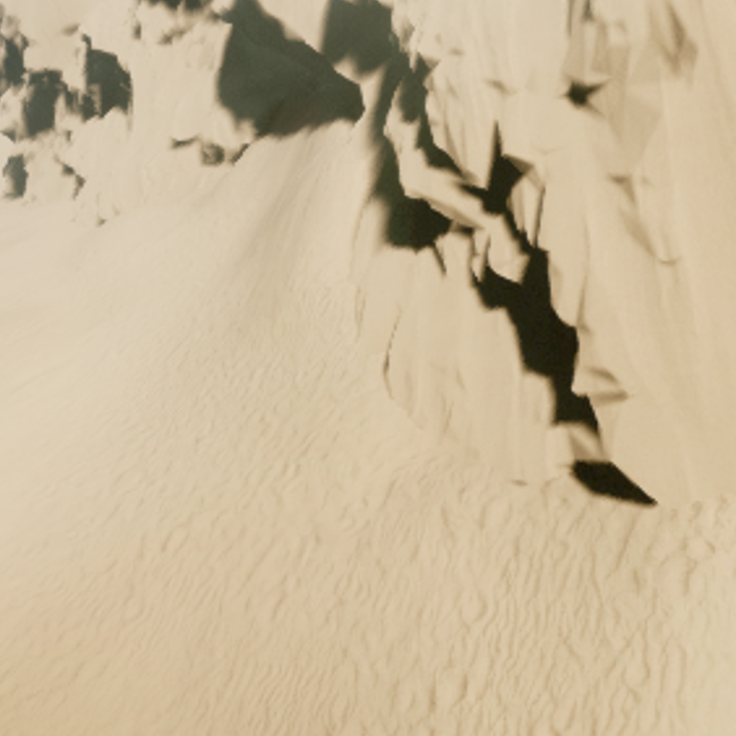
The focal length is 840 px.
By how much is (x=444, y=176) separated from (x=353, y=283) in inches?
177

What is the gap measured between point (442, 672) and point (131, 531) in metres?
8.94

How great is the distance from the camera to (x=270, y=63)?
126 ft

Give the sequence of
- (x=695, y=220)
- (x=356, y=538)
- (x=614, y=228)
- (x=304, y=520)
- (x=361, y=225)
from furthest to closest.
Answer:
1. (x=361, y=225)
2. (x=304, y=520)
3. (x=356, y=538)
4. (x=614, y=228)
5. (x=695, y=220)

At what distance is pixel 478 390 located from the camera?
16.3 meters

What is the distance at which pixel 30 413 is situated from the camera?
2573cm

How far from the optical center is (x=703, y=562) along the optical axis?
37.3 ft

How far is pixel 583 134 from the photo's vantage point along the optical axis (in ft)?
47.5

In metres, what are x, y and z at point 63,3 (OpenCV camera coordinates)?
(-20.10, -24.43, 54.52)

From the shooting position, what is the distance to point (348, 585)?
15.2 meters

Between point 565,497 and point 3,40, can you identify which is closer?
point 565,497

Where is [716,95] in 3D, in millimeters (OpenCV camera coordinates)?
(5495, -4303, 12213)

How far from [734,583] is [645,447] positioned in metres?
2.16

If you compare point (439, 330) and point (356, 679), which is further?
point (439, 330)

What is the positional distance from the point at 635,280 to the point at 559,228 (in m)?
2.12

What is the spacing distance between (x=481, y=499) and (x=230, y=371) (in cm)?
985

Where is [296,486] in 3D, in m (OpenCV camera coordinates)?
(-1.36, 2.24, 17.60)

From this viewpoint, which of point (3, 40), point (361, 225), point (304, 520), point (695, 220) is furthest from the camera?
point (3, 40)

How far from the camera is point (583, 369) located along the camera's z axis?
13.2 meters

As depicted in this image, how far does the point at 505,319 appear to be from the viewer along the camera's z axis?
53.8ft

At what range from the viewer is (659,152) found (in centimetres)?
1270

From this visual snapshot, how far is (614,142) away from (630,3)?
2.42 metres
